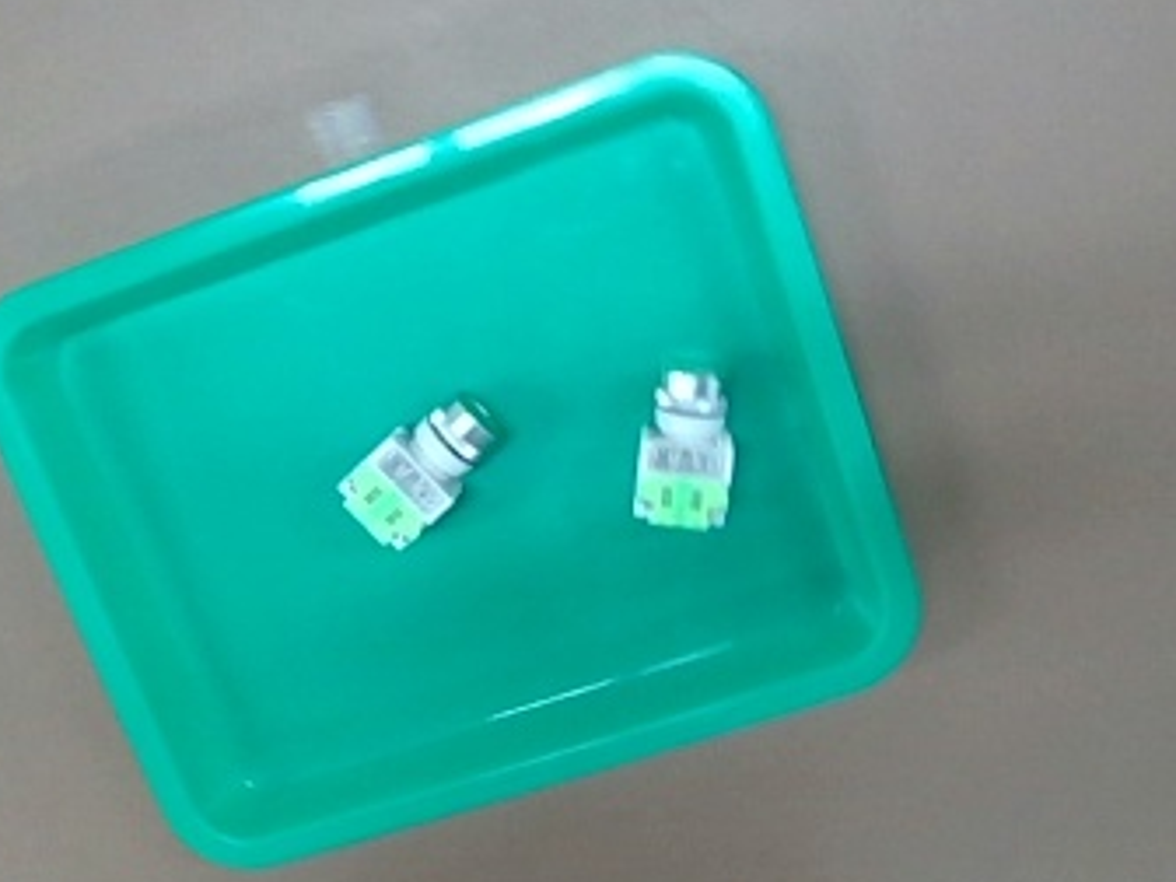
(1) I'm about to grab the green tray. How wide is it?
Solution: Approximately 329 mm.
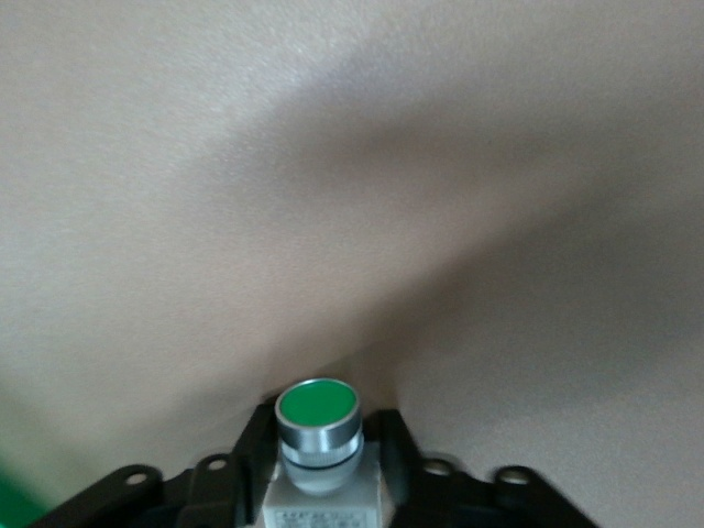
(2) I'm about to grab the green button @ (319, 402). How wide is it?
Solution: Approximately 25 mm.
